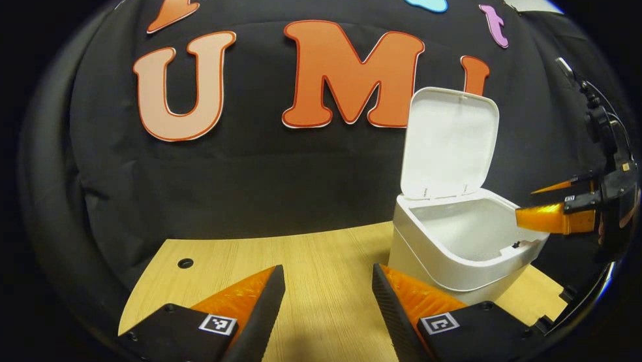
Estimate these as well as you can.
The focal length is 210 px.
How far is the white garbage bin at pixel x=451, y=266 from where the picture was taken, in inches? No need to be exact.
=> 7 inches
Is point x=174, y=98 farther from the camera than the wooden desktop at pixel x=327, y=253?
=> no
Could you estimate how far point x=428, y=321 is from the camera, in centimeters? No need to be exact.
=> 6 centimeters
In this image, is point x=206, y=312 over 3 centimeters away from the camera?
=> yes
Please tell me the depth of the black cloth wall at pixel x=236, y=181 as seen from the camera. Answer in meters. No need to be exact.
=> 0.52 meters
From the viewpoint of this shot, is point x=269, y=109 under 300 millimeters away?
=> no
